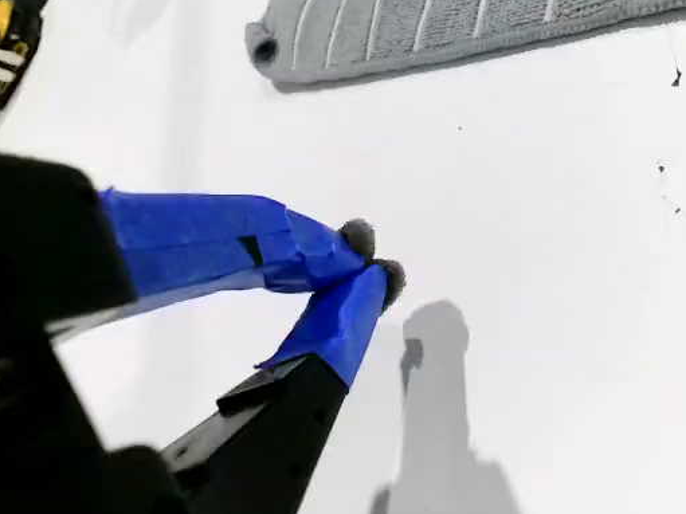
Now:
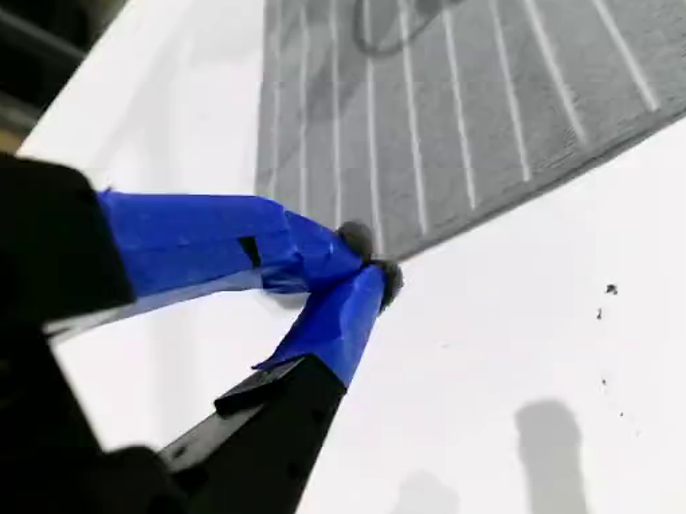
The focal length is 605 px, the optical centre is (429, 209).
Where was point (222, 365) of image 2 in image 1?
[217, 168]
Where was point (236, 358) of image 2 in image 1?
[231, 161]
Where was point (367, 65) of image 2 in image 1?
out of view
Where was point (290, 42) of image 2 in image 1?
out of view
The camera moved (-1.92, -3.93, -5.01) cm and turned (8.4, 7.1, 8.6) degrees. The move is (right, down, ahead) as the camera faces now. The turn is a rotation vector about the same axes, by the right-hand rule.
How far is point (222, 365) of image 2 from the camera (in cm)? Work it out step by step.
In image 1: (217, 168)
Lens distortion: small
Corrected for the turn = (217, 168) rotated by (-8.4, -7.1, -8.6) degrees = (130, 297)
Shift in x = 130 - 222 = -92 px
Pixels from centre = 130 - 429 = -299 px
Depth = (focal length * move right - pixels from centre * move ahead) / shift = (605 * (-1.92) - (-299) * (-5.01)) / (-92) = (-1161.6 - 1497.99) / (-92) = -2659.59 / (-92) = 28.9 cm
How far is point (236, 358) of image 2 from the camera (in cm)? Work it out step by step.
In image 1: (231, 161)
Lens distortion: small
Corrected for the turn = (231, 161) rotated by (-8.4, -7.1, -8.6) degrees = (145, 287)
Shift in x = 145 - 236 = -91 px
Pixels from centre = 145 - 429 = -284 px
Depth = (focal length * move right - pixels from centre * move ahead) / shift = (605 * (-1.92) - (-284) * (-5.01)) / (-91) = (-1161.6 - 1422.84) / (-91) = -2584.44 / (-91) = 28.4 cm
